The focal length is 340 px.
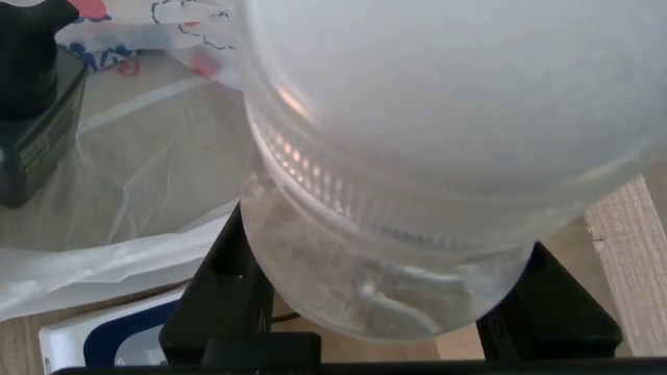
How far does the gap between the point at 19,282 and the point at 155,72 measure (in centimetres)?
18.8

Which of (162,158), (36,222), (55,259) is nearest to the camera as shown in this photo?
(55,259)

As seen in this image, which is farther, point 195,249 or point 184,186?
point 184,186

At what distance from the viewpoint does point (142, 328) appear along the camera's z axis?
180mm

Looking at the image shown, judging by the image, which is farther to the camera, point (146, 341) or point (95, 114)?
point (95, 114)

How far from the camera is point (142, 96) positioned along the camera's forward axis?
27.0 centimetres

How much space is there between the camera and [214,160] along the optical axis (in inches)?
11.19

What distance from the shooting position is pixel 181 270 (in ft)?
0.640

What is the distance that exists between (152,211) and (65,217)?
0.050 m

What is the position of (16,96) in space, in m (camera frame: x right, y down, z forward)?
(-0.127, -0.035, 0.133)

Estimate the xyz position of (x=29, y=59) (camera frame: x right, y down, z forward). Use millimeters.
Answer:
(-116, -47, 127)

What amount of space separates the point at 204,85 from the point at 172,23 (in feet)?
0.190

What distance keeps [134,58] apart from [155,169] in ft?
0.314

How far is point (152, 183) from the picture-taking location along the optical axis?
0.251 meters

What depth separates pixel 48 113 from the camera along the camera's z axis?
15.2cm

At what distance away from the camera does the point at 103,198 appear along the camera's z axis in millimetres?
229

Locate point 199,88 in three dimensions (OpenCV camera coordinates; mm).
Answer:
(-121, -86, 302)

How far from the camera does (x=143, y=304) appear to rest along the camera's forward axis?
0.183 meters

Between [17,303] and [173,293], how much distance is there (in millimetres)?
69

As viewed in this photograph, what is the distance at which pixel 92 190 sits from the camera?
8.95 inches

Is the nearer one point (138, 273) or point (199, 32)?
point (138, 273)

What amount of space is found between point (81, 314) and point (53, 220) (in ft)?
0.232

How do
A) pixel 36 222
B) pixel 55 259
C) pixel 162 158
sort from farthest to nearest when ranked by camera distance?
1. pixel 162 158
2. pixel 36 222
3. pixel 55 259
